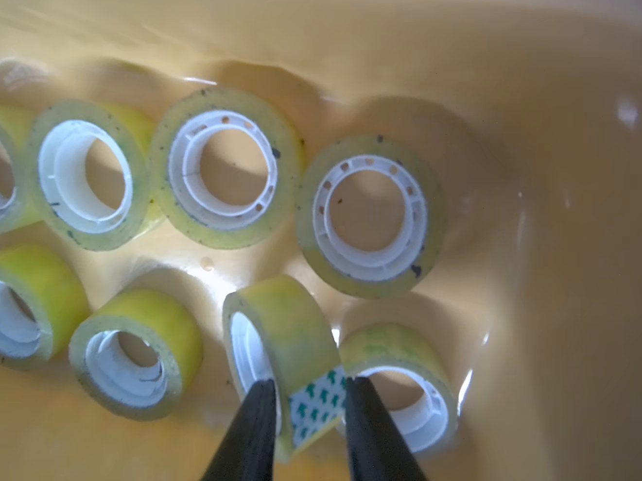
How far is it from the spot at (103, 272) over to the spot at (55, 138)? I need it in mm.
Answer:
It's about 55 millimeters.
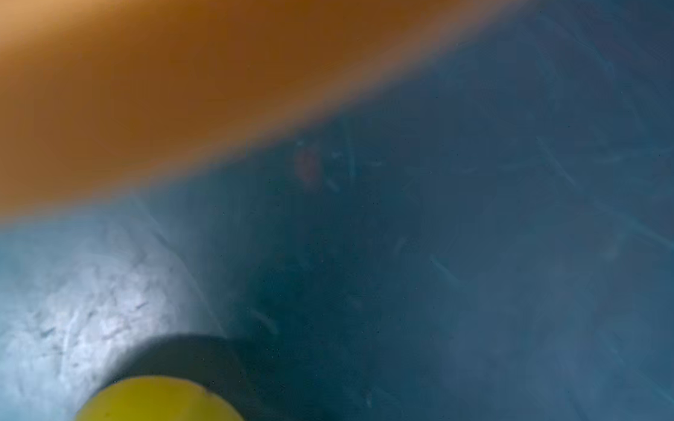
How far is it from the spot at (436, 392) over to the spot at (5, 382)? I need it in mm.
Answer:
It's about 98 millimeters.
